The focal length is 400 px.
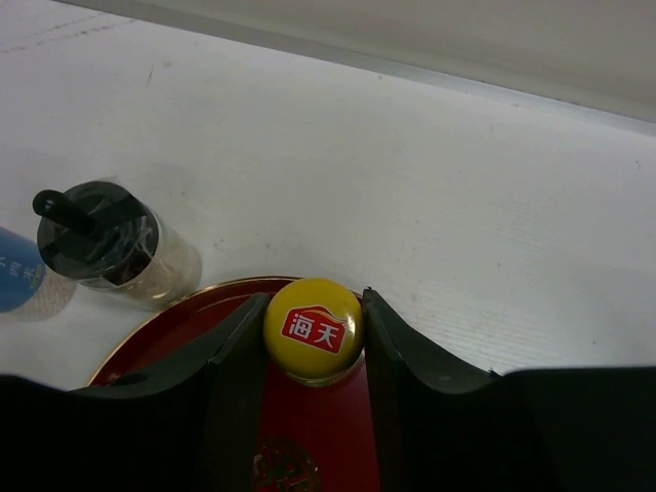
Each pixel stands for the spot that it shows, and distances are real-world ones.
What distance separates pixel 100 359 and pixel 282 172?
0.696ft

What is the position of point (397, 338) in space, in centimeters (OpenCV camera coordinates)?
(1.6, 2.1, 9.6)

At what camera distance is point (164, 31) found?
412 millimetres

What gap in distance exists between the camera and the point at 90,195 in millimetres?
235

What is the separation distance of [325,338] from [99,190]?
0.18 meters

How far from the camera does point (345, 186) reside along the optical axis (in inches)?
14.05

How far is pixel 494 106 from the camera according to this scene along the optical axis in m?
0.38

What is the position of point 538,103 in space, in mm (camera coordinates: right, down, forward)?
(201, -141, 385)

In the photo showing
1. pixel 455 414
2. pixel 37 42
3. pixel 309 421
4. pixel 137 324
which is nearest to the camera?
pixel 455 414

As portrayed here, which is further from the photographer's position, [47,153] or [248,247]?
[47,153]

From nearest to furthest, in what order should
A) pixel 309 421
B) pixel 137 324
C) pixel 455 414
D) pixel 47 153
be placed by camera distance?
1. pixel 455 414
2. pixel 309 421
3. pixel 137 324
4. pixel 47 153

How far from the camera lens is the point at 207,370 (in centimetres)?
7.8

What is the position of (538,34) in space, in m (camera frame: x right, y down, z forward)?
(0.180, -0.185, 0.343)

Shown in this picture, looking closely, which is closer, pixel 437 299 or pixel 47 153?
pixel 437 299

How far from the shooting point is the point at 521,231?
13.53 inches

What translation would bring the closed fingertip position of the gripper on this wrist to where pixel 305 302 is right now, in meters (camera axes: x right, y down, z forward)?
(-0.003, -0.002, -0.017)

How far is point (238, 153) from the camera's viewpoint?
0.37m

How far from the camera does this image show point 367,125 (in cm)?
37.6

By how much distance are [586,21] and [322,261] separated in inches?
11.32

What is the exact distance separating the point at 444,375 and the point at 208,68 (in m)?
0.41

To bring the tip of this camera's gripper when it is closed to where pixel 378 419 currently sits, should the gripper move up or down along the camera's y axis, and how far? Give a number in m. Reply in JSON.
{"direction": "down", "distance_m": 0.023}

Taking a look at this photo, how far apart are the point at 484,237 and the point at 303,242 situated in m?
0.15

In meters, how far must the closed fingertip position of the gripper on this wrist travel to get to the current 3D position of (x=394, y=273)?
0.19

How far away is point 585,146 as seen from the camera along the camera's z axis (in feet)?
1.21

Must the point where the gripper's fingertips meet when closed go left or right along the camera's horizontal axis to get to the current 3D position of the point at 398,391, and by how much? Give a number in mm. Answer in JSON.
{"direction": "right", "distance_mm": 17}

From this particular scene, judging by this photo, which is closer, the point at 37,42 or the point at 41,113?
the point at 41,113

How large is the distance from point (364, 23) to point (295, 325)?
36.1cm
